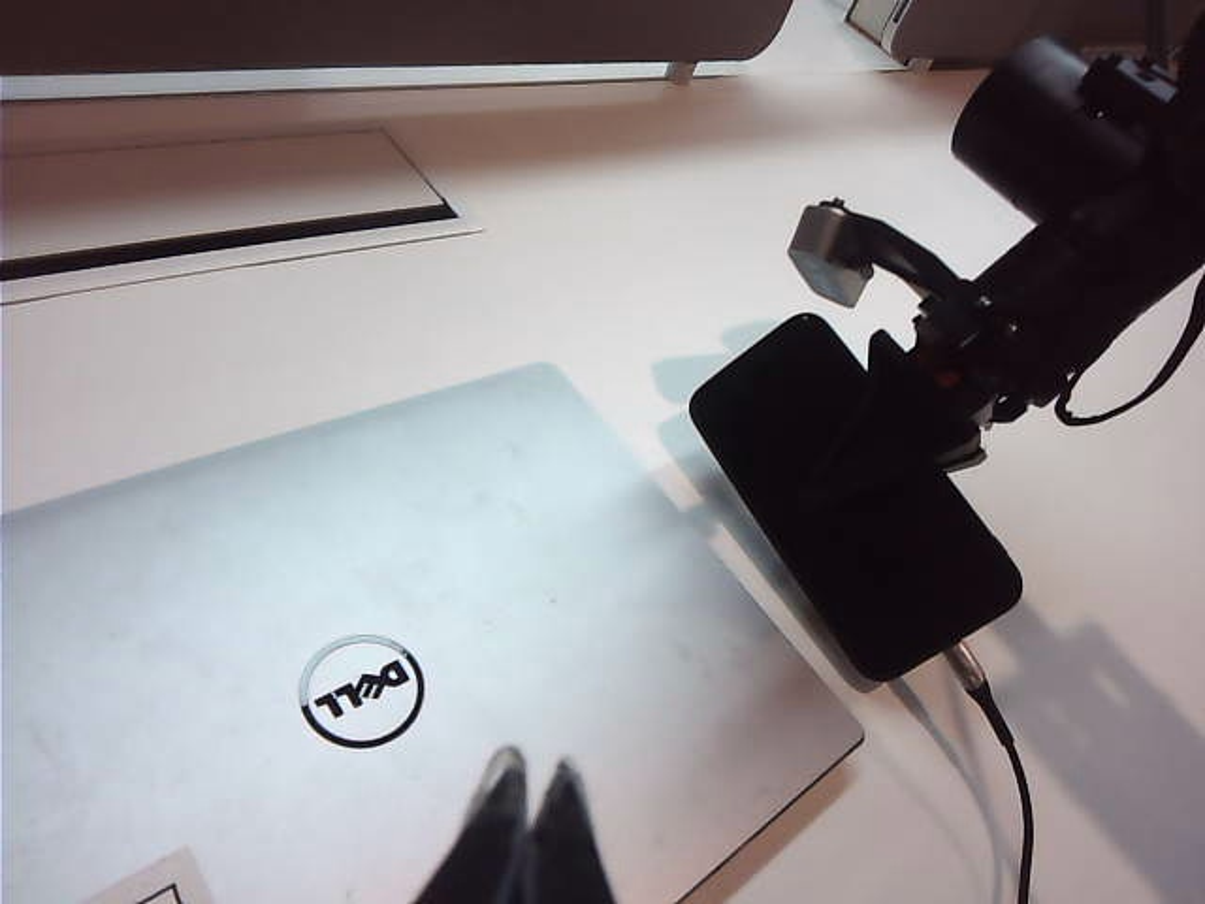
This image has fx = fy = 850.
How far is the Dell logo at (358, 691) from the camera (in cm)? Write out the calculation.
Physical span ≈ 4.0 cm
Endpoints: (300, 691), (424, 691)
Span in the image = 424 - 300 = 124 px
Depth = focal length * physical span / span in the image = 850 * 4.0 / 124 = 27.4 cm
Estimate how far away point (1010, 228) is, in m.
0.79
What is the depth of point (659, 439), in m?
0.45
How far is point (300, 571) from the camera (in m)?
0.31
